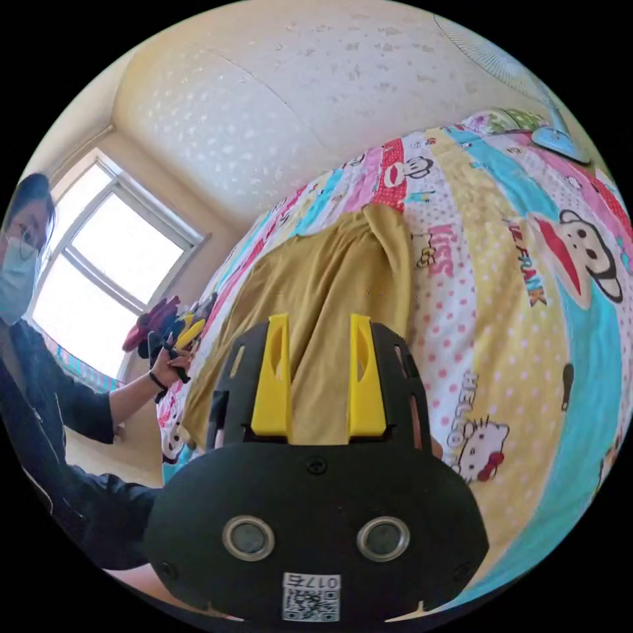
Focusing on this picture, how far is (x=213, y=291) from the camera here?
0.968 meters

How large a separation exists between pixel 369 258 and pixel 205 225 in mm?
1805

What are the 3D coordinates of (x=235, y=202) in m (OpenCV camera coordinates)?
(-0.693, -1.024, 1.282)

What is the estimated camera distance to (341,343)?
215 mm

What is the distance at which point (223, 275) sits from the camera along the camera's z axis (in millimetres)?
1024

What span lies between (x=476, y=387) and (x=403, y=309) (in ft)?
0.366

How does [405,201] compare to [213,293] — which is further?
[213,293]

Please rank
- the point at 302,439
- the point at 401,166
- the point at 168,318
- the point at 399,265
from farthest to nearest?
the point at 168,318, the point at 401,166, the point at 399,265, the point at 302,439

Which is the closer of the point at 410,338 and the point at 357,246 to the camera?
the point at 410,338

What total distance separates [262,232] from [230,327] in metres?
0.729

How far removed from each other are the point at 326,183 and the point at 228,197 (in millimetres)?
1012

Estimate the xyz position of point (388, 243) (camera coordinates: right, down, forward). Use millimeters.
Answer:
(104, -115, 243)

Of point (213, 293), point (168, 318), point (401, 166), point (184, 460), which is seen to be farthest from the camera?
point (213, 293)

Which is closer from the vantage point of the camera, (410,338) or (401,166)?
(410,338)

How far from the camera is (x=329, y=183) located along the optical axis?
2.372 ft

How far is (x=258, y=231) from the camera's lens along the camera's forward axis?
3.460 ft

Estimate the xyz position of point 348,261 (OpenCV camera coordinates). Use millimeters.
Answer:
(48, -94, 272)

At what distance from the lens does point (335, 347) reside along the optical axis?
216 millimetres

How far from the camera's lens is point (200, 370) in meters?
0.481

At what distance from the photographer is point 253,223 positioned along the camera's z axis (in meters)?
1.460

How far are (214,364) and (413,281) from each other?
1.478 feet

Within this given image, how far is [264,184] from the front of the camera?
42.25 inches

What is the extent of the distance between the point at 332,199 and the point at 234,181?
1.068m
